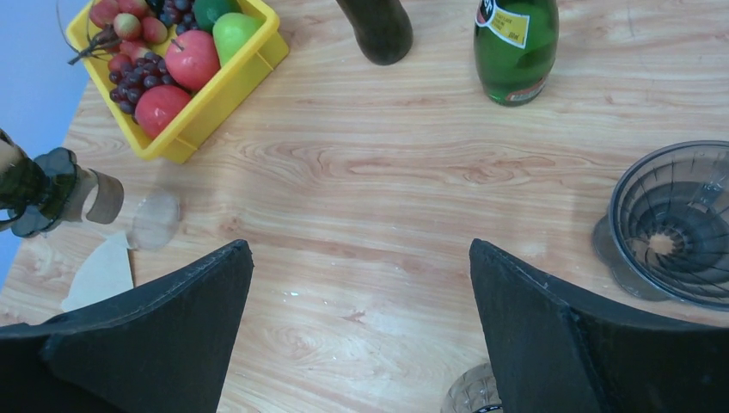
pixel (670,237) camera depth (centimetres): 29
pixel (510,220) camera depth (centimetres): 34
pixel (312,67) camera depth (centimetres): 48
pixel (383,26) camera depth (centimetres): 38
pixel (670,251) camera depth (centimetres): 29
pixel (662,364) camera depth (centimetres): 5
